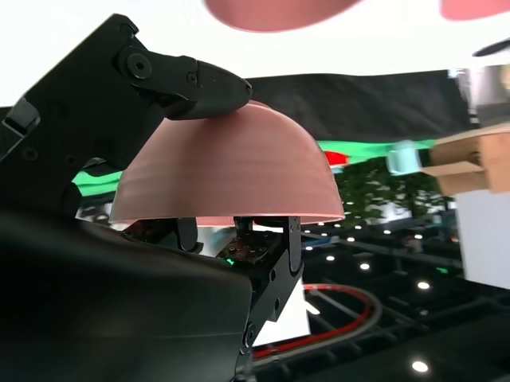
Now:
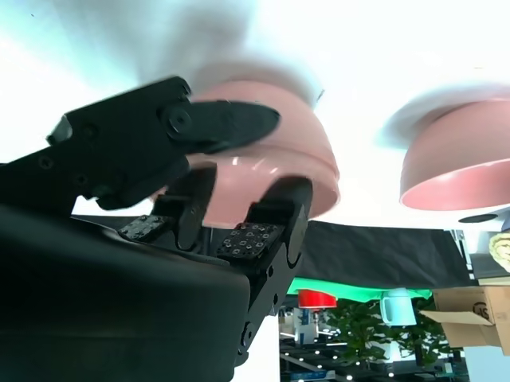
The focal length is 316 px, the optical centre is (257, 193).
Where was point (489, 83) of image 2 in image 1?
out of view
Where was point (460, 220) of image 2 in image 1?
[473, 54]
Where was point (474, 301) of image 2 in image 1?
[469, 151]
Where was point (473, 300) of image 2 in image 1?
[468, 150]
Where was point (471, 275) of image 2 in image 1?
[474, 119]
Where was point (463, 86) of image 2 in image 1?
out of view
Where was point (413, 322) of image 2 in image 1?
[418, 170]
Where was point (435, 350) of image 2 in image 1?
[427, 204]
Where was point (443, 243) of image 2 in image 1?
[448, 91]
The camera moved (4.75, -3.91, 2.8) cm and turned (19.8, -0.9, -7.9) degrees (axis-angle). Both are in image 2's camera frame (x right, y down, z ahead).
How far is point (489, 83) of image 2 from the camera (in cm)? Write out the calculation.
In image 1: out of view, so can't triangulate
Estimated depth ≈ 20.9 cm
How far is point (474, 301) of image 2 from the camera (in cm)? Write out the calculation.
In image 1: (469, 151)
Lens distortion: small
Corrected for the turn = (469, 151) rotated by (-19.8, 0.9, 7.9) degrees = (479, 293)
Shift in y = 293 - 301 = -8 px, too small to triangulate
Estimated depth ≈ 156.4 cm
